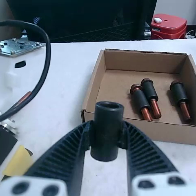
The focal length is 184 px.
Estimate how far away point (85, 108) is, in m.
0.217
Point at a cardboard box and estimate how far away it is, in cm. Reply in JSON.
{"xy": [151, 130], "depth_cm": 22.3}
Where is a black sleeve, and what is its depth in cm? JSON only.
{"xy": [106, 122], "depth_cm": 11.8}
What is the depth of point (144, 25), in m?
0.721
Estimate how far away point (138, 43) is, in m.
0.438
